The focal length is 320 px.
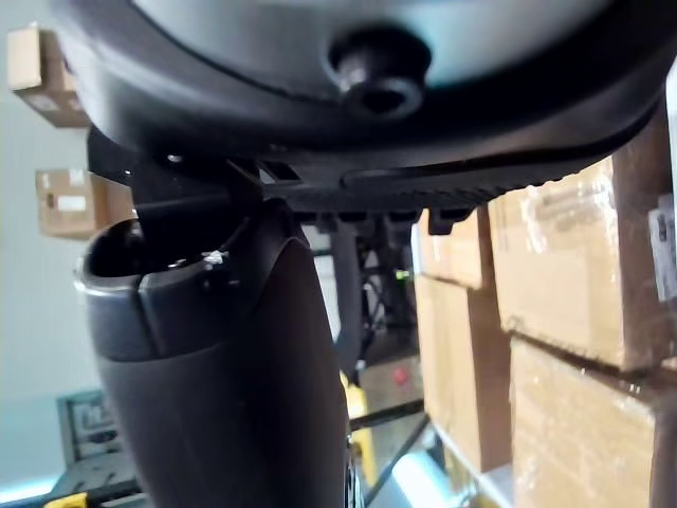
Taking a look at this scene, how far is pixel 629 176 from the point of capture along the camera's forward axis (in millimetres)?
219

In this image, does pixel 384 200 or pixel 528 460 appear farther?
pixel 528 460

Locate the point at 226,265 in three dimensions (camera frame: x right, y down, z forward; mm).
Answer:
(-20, 1, 54)

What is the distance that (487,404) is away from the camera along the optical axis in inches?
17.13

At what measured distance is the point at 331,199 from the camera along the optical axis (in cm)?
8.5

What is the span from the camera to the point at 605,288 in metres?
0.242

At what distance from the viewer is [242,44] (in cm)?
4.3

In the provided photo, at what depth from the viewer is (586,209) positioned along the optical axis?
24.7 centimetres

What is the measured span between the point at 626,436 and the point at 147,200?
0.340m

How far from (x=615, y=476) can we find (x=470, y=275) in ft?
0.772

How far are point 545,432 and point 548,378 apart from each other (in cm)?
5.9

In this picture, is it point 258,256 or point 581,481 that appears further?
point 581,481

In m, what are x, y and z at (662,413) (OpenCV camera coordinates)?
(0.225, 0.109, 0.220)

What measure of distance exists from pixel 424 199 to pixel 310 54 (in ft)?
0.164

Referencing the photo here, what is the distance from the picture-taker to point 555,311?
28.4cm

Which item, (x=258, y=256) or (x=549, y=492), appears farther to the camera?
(x=549, y=492)

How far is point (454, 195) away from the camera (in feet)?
0.267
